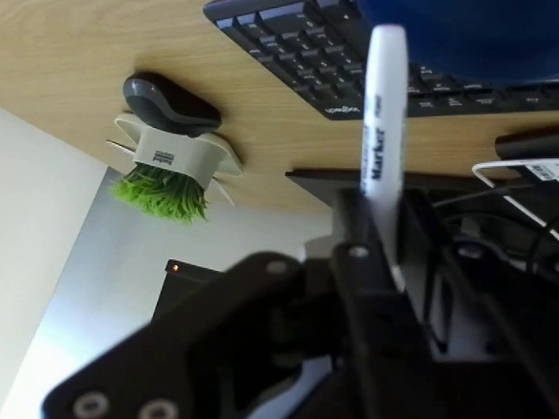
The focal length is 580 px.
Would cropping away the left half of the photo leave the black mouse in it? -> no
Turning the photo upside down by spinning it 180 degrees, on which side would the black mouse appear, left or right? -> right
